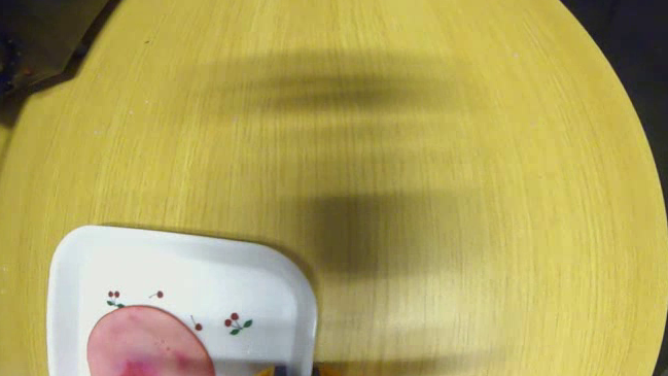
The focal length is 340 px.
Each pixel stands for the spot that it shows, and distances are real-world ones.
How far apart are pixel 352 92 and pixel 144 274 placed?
0.523ft

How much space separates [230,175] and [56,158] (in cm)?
15.1

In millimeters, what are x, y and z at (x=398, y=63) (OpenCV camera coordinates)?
(39, -85, 186)

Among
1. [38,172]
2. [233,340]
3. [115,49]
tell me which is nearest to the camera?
[233,340]

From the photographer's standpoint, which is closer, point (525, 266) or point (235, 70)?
point (525, 266)

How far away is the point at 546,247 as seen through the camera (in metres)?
0.150

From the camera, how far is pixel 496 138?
0.550 feet

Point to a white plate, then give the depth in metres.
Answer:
(178,282), 0.150 metres

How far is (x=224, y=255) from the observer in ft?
0.496

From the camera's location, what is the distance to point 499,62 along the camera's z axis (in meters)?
0.183

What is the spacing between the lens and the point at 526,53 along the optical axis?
18.4cm

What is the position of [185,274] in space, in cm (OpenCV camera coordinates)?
(-7.4, 4.8, 15.1)

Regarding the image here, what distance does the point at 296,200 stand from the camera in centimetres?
16.6

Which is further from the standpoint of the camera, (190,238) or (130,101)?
(130,101)

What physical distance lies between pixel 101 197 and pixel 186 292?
3.69 inches

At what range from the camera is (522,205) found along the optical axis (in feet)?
0.516

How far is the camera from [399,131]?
173 millimetres

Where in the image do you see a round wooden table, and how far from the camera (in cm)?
(435, 160), 16.7 cm

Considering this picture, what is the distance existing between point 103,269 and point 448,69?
9.43 inches
